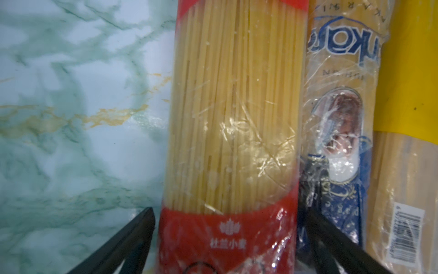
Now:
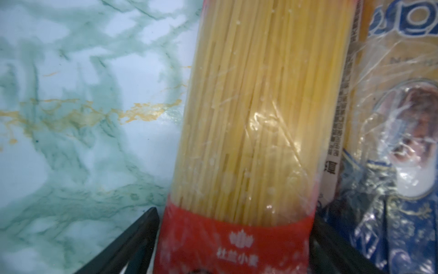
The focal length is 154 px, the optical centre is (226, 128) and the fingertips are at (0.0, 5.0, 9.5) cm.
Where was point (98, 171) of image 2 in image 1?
[60, 177]
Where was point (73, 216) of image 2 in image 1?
[30, 225]
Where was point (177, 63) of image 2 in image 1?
[144, 71]
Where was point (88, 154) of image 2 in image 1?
[49, 161]
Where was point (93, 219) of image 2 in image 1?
[53, 227]
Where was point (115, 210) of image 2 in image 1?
[79, 216]
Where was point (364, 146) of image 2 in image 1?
[306, 142]
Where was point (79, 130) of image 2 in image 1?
[38, 136]
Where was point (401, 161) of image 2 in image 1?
[332, 153]
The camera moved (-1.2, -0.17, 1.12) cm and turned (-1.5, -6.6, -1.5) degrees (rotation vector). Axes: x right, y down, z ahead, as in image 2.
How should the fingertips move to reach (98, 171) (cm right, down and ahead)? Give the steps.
In image 1: (60, 177)
Lens distortion: small
With the camera's turn undone = (60, 177) rotated by (1.5, 6.6, 1.5) degrees = (94, 164)
Disparity in y = 164 - 171 = -7 px, too small to triangulate
Depth ≈ 9.4 cm
Right of the camera = (x - centre x) · depth / focal length = (98 - 226) · 9.4 / 154 = -7.8 cm
Down from the camera = (y - centre y) · depth / focal length = (171 - 128) · 9.4 / 154 = 2.6 cm
Offset = (right, down, depth) - fingertips = (-7.8, 2.6, 9.4) - (0.0, 5.0, 9.5) = (-7.8, -2.4, -0.1) cm
Would the fingertips close on that exact spot? no
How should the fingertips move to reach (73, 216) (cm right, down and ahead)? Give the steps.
In image 1: (30, 225)
Lens distortion: small
With the camera's turn undone = (30, 225) rotated by (1.5, 6.6, 1.5) degrees = (71, 204)
Disparity in y = 204 - 216 = -12 px
Pixels from centre = 204 - 128 = 76 px
Depth = (focal length · move down - pixels from centre · move ahead) / disparity = (154 · (-0.17) - 76 · 1.12) / (-12) = (-26.18 - 85.12) / (-12) = -111.3 / (-12) = 9.3 cm
Right of the camera ≈ -9.4 cm
Down from the camera ≈ 4.9 cm
Offset = (right, down, depth) - fingertips = (-9.4, 4.9, 9.3) - (0.0, 5.0, 9.5) = (-9.4, -0.1, -0.2) cm
Would the fingertips close on that exact spot? no
